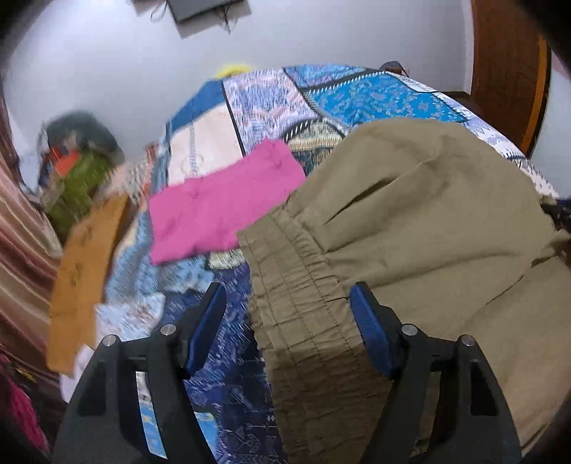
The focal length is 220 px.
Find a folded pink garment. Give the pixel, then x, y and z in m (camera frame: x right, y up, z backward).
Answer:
(221, 207), at (-0.095, 0.032, -0.308)

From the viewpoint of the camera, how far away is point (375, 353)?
0.069 m

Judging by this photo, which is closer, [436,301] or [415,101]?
[436,301]

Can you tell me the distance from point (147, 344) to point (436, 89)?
2261 mm

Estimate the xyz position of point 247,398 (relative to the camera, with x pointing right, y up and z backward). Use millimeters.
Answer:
(-28, -117, -117)

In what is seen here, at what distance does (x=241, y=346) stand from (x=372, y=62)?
1687 mm

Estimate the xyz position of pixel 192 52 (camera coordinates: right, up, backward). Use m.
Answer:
(-0.535, 1.003, -0.845)

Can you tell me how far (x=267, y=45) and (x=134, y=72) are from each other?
0.809 metres

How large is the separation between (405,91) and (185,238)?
490 mm

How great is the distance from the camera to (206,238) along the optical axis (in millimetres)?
283

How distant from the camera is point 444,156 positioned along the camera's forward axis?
0.142 m

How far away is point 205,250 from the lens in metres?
0.280

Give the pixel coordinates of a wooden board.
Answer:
[82, 271]

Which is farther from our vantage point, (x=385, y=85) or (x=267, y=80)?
(x=267, y=80)

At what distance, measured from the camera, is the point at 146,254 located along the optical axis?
29.5 centimetres

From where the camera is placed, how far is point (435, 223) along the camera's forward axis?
124 mm

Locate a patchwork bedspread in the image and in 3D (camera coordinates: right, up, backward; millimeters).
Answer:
(375, 93), at (177, 274, -352)

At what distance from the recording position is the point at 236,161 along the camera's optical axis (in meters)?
0.373

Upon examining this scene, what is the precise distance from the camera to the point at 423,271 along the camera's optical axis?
109mm
